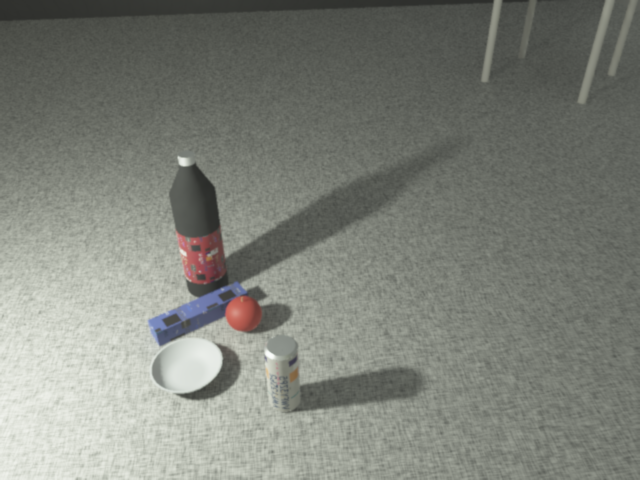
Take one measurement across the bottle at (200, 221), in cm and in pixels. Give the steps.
True size ≈ 8.5 cm
Edge pixels: (175, 227), (219, 218)
Size in the image = √((219 − 175)² + (227 − 218)²) = 45 px
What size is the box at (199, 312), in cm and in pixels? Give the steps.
True size ≈ 19.5 cm
Edge pixels: (152, 333), (246, 293)
Size in the image = √((246 − 152)² + (333 − 293)²) = 102 px
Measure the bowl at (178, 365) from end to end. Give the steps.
True size ≈ 12.2 cm
Edge pixels: (150, 365), (220, 365)
Size in the image = 220 − 150 = 70 px
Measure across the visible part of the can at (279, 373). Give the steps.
True size ≈ 4.9 cm
Edge pixels: (267, 375), (298, 371)
Size in the image = √((298 − 267)² + (375 − 371)²) = 31 px
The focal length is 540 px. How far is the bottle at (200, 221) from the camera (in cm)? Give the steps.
Depth = focal length × true size / size in the image = 540 × 8.5 / 45 = 102.0 cm
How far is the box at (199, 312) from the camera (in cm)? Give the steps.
Depth = focal length × true size / size in the image = 540 × 19.5 / 102 = 103.2 cm
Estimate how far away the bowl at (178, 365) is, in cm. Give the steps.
Depth = focal length × true size / size in the image = 540 × 12.2 / 70 = 94.1 cm
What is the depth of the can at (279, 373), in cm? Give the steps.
Depth = focal length × true size / size in the image = 540 × 4.9 / 31 = 85.4 cm
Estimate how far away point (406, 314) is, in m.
1.09
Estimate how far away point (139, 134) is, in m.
1.80
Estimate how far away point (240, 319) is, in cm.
101.7
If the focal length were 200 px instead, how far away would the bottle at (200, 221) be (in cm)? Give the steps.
Depth = focal length × true size / size in the image = 200 × 8.5 / 45 = 37.8 cm
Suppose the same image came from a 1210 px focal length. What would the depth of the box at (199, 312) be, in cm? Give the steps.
Depth = focal length × true size / size in the image = 1210 × 19.5 / 102 = 231.3 cm
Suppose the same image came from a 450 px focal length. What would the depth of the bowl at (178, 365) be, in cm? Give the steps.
Depth = focal length × true size / size in the image = 450 × 12.2 / 70 = 78.4 cm
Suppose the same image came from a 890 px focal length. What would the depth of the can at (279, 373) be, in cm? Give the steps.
Depth = focal length × true size / size in the image = 890 × 4.9 / 31 = 140.7 cm
